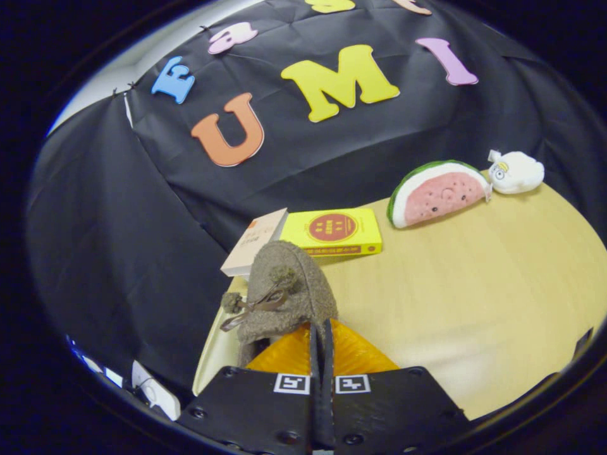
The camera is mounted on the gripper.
depth at the point at (449, 261) (inches): 13.9
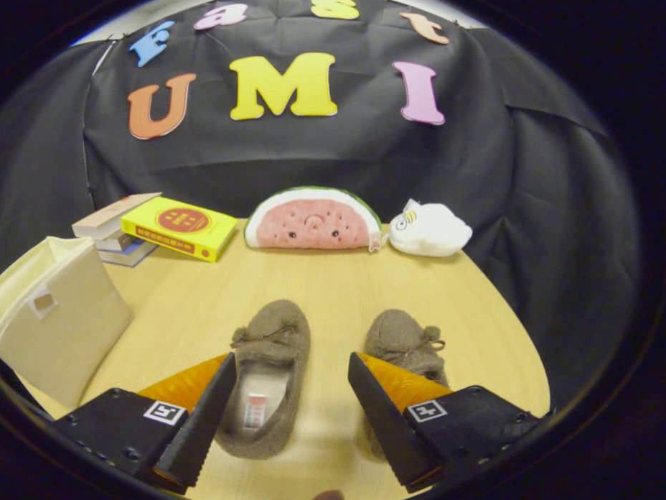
depth at the wooden table near (334, 286) (inches): 16.1
